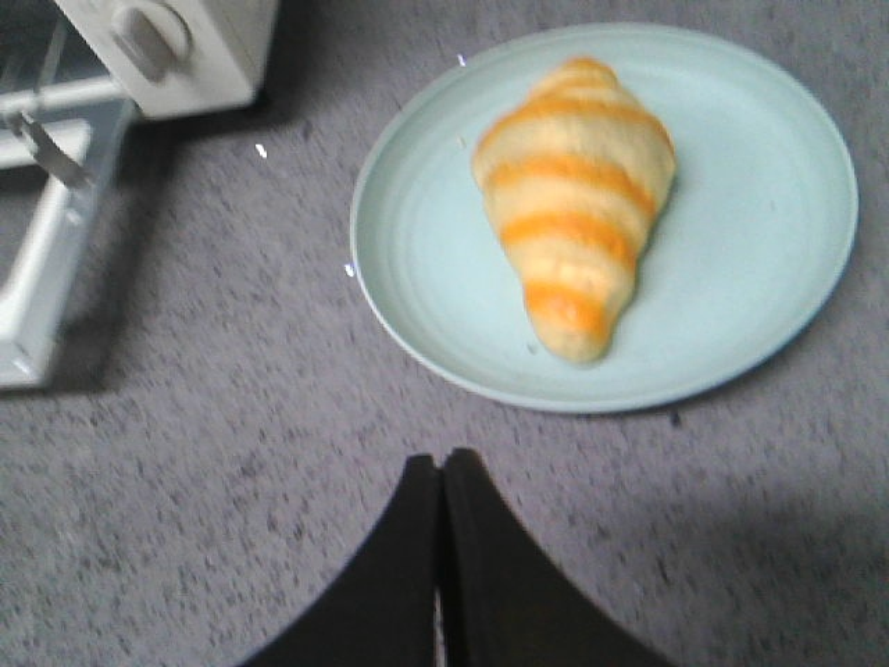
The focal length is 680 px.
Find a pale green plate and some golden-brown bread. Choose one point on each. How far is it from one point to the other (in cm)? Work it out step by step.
Pale green plate: pixel (750, 307), depth ≈ 26.4 cm
Golden-brown bread: pixel (577, 209), depth ≈ 26.1 cm
Gap in the image plane ≈ 7.7 cm
Depth gap = 26.4 - 26.1 = 0.3 cm
Total distance = sqrt(gap in the image plane^2 + depth gap^2) = sqrt(7.7^2 + 0.3^2) = 7.7 cm
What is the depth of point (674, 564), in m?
0.230
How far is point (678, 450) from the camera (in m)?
0.248
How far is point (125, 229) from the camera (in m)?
0.365
